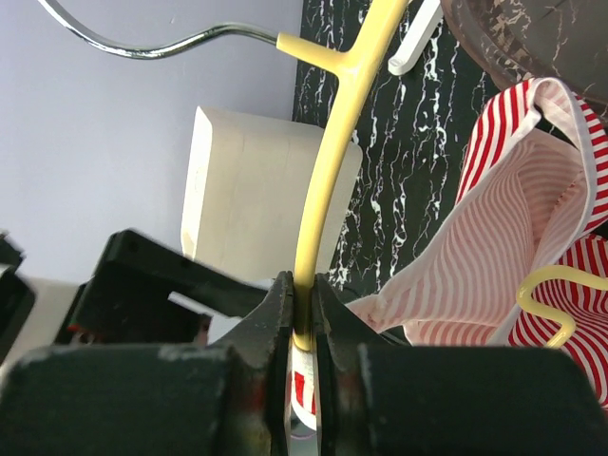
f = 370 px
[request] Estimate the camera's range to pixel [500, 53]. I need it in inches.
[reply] 14.0
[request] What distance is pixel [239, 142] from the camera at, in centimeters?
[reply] 54.5
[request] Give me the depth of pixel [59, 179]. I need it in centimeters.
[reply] 69.2
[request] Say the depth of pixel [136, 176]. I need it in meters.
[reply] 0.755
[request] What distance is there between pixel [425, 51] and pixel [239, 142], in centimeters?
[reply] 31.0
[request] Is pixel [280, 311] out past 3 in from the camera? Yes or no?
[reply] yes
